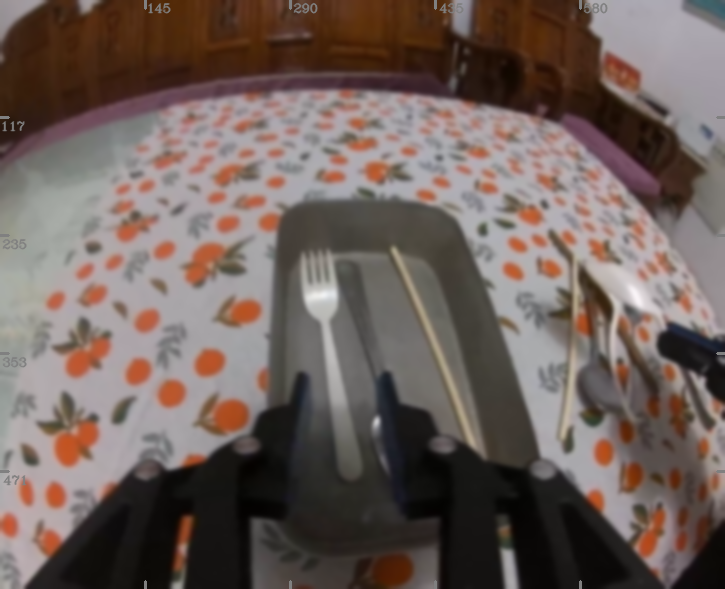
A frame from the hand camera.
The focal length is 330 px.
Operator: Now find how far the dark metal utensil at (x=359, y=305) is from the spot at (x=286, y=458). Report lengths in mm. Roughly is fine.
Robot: 162mm
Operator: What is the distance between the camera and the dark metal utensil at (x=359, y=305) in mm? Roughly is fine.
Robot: 234mm
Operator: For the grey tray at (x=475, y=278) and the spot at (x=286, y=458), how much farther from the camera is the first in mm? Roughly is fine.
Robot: 122mm
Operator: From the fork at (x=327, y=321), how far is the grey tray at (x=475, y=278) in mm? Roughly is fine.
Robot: 100mm
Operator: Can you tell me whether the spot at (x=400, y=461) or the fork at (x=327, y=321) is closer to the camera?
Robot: the spot at (x=400, y=461)
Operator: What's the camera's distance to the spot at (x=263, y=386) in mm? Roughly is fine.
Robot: 192mm
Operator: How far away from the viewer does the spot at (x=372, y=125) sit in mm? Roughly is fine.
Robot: 438mm
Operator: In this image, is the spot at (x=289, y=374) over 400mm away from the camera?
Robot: no
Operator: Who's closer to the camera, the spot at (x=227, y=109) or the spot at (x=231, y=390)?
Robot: the spot at (x=231, y=390)
